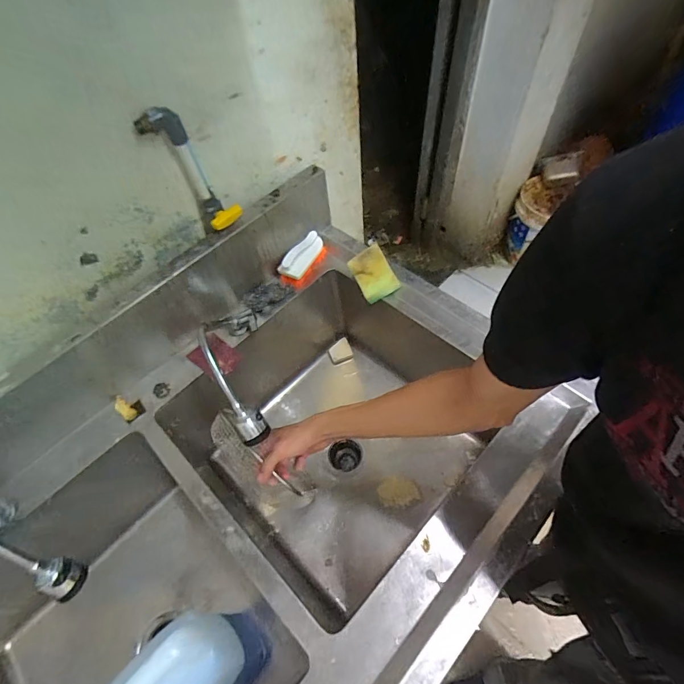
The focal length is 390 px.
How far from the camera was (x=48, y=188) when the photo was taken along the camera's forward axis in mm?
599

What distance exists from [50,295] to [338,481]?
705mm

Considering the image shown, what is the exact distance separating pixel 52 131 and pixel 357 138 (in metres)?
0.642

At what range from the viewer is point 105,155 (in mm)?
615

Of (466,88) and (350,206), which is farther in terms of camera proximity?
(466,88)

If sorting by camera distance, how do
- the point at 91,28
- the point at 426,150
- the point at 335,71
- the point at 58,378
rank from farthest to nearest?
the point at 426,150, the point at 335,71, the point at 58,378, the point at 91,28

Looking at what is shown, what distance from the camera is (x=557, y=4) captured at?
112.8cm

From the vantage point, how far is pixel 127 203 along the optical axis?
0.680 metres

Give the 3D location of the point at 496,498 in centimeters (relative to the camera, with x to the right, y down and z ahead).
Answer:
(24.4, 24.7, 61.7)

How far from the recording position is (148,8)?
51.9 centimetres

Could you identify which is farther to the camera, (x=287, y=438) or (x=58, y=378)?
(x=58, y=378)

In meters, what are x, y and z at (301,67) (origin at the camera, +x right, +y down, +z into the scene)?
(-0.079, -0.534, 0.758)

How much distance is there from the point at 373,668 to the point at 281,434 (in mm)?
336

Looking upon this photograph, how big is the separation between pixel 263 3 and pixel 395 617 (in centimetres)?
98.1

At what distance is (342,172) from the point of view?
3.235 ft

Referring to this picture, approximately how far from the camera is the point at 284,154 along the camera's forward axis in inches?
33.11

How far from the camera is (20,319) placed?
673 millimetres

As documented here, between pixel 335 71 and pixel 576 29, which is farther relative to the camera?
pixel 576 29

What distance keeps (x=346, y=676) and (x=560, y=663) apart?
1.307ft

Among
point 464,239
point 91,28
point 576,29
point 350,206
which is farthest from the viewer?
point 464,239

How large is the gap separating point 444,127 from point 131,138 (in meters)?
1.351

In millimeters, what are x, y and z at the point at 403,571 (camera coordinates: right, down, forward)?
(91, 338, 574)

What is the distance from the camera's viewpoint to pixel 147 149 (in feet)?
2.119
